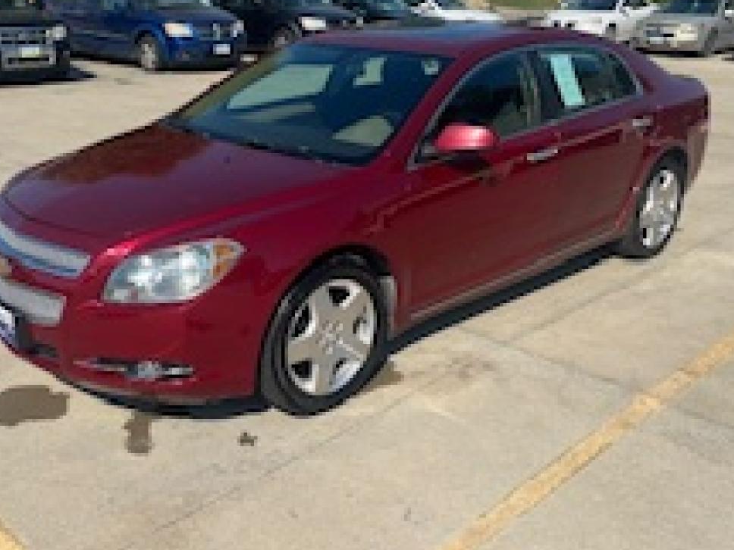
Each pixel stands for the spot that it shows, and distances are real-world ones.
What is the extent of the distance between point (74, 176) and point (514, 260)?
2226mm

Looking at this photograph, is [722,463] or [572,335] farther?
[572,335]

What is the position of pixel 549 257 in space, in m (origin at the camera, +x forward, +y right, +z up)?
(5.07, 1.00, 0.10)

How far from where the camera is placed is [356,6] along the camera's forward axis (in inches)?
867

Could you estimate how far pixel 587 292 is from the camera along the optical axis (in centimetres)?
552

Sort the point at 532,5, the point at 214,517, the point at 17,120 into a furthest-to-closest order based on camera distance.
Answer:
the point at 532,5
the point at 17,120
the point at 214,517

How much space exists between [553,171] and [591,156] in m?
0.42

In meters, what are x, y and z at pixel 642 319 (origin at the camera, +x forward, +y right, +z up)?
(5.14, 1.52, -0.24)

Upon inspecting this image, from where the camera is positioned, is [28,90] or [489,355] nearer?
[489,355]

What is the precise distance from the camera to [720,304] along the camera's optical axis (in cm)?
543

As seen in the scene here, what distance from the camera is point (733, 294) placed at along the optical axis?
561cm

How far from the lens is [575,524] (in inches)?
128

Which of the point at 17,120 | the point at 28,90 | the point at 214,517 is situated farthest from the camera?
the point at 28,90

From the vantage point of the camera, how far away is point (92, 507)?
3215 millimetres

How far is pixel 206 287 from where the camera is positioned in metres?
3.36

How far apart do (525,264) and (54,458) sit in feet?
8.51

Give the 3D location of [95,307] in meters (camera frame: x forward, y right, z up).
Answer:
(3.36, -1.01, -0.12)

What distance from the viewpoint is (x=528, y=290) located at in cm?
549

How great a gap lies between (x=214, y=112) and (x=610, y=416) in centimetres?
247

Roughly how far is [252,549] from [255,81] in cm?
276

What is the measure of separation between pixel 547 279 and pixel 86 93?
973 centimetres

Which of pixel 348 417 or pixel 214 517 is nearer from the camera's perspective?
pixel 214 517

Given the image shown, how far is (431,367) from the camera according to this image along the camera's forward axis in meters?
4.41
